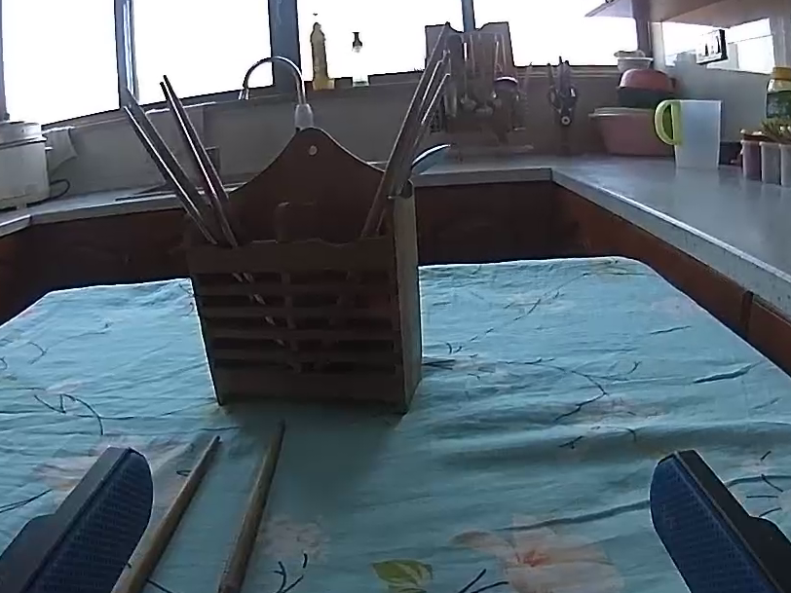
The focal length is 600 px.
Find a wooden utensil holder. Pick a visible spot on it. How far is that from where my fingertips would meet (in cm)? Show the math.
Where the fingertips would meet: at (402, 444), depth ~ 12.9 cm
Wooden utensil holder: at (300, 318), depth ~ 38.8 cm
Forward = object depth - fingertip depth = 38.8 - 12.9 = 25.9 cm
Right of the fingertips ~ -6.4 cm
Down from the fingertips ~ -1.0 cm
Straight-line distance = sqrt(forward**2 + right**2 + down**2) = sqrt(25.9**2 + (-6.4)**2 + (-1.0)**2) = 26.7 cm
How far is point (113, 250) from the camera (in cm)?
149.7
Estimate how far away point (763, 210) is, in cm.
69.4
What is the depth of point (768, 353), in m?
0.445
